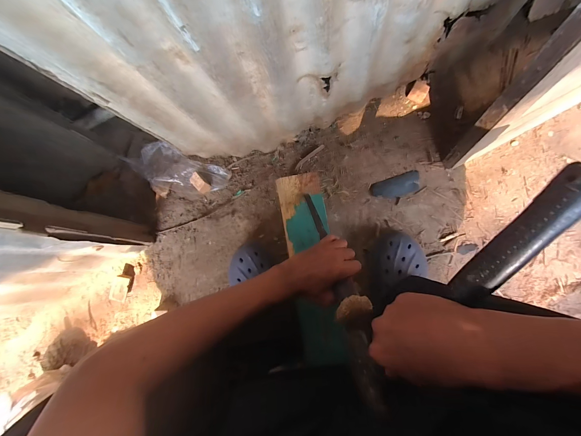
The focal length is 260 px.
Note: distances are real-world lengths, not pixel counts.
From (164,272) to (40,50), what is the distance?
1.526 feet

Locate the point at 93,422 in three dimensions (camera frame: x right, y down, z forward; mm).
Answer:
(-172, 179, 224)

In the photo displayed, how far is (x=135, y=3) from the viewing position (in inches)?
9.70

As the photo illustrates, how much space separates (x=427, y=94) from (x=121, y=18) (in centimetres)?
59.4

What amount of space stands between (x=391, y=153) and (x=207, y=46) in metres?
0.449

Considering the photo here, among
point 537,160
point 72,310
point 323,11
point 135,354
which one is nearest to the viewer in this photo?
point 135,354

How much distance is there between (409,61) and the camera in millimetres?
504

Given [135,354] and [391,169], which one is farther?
[391,169]

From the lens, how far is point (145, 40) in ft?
0.929

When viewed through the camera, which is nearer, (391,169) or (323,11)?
(323,11)

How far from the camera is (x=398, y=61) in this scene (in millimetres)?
485

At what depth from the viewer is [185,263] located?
2.010ft

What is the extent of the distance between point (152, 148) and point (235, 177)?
0.216 metres

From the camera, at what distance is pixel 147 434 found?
24.8 centimetres

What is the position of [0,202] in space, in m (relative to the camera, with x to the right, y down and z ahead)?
(-0.356, -0.019, 0.315)

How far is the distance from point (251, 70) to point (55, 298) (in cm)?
70.0

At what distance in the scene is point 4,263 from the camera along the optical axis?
0.390 m

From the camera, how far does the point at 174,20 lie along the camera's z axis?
0.256m

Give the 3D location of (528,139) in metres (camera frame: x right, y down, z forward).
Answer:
(0.540, -0.177, 0.583)

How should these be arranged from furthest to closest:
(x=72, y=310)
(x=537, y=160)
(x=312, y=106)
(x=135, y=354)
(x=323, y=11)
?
(x=72, y=310), (x=537, y=160), (x=312, y=106), (x=323, y=11), (x=135, y=354)

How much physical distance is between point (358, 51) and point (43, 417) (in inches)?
22.08

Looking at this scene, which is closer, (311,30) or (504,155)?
(311,30)

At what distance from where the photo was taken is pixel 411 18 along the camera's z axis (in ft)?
1.258
